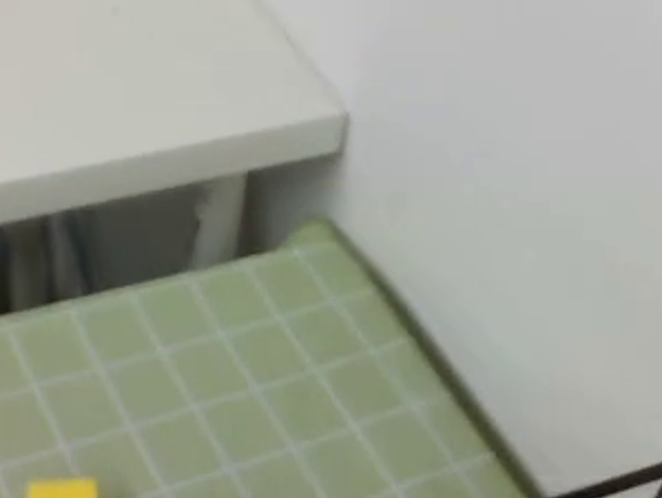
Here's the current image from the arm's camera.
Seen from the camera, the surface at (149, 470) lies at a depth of 0.674 meters.
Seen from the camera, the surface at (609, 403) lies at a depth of 0.686 meters.
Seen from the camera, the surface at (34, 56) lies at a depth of 0.868 meters.
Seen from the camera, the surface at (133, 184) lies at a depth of 0.832 meters.
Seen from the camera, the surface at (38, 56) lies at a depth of 0.869 meters.
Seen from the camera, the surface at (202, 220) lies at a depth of 0.898 meters.
